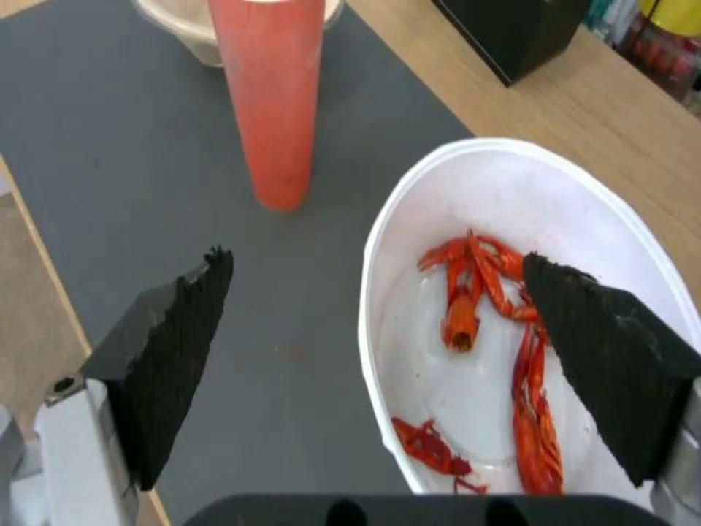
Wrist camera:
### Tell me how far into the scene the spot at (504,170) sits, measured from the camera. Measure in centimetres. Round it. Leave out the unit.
29

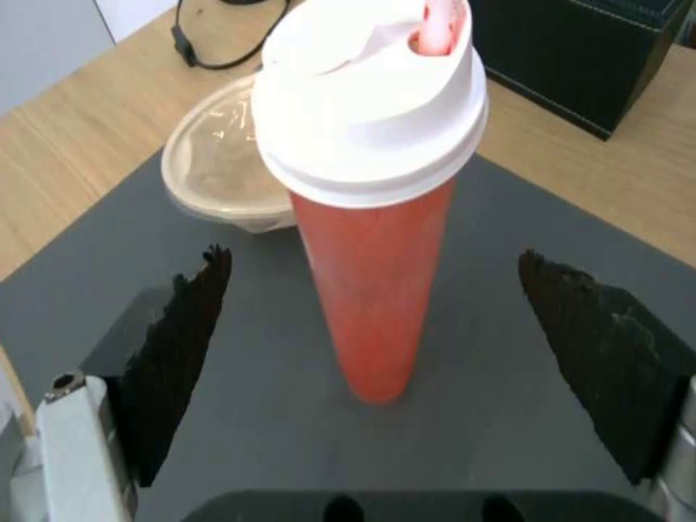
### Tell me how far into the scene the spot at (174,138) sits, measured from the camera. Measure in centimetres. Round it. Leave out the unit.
31

